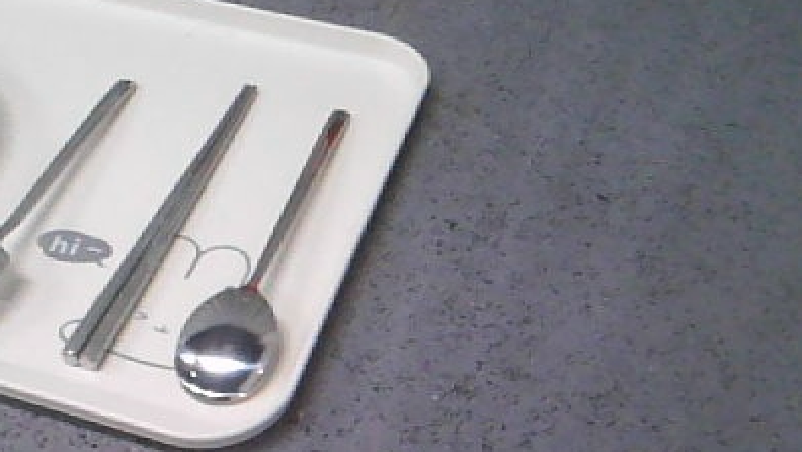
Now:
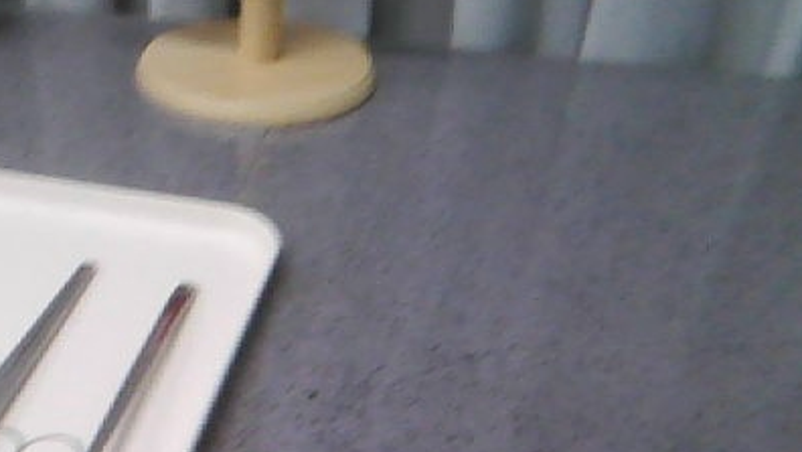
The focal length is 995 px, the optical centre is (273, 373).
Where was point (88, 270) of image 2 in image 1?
[250, 93]
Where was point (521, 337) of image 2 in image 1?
[654, 181]
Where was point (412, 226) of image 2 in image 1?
[560, 60]
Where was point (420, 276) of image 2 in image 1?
[563, 114]
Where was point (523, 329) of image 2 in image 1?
[657, 173]
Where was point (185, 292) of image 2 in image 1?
[339, 120]
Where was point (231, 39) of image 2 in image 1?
out of view
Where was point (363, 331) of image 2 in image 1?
[505, 166]
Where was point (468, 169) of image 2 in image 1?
[623, 1]
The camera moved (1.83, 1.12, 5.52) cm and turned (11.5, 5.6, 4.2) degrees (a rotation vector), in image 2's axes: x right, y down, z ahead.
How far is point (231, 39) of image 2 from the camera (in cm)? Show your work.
Same point in image 1: out of view, so can't triangulate
Depth: about 66.3 cm
